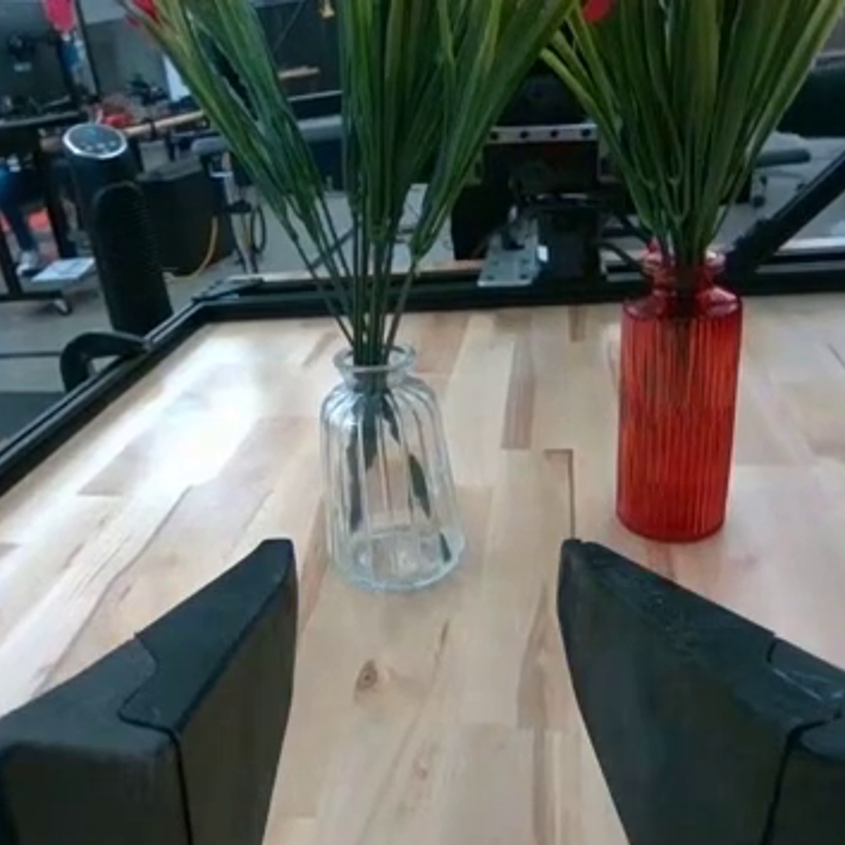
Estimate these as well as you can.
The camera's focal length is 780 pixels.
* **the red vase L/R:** right
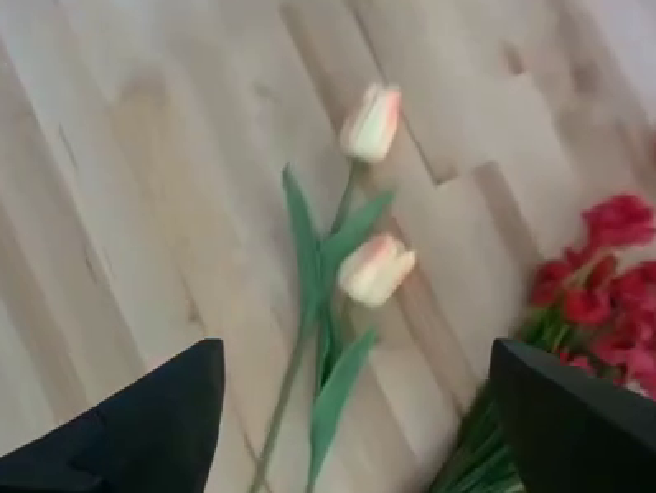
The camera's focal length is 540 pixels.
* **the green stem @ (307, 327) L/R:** left
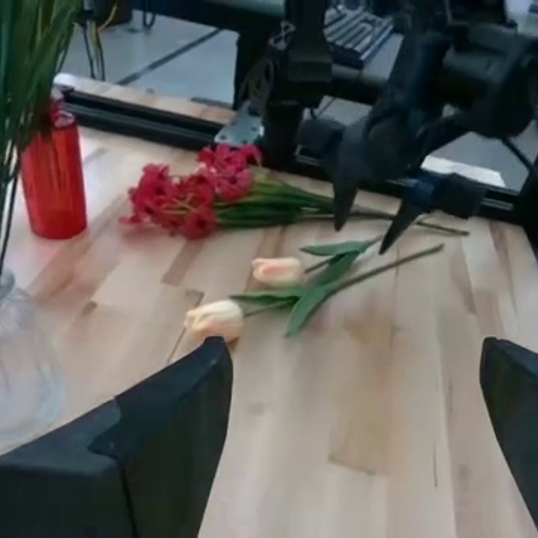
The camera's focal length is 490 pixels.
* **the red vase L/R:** left
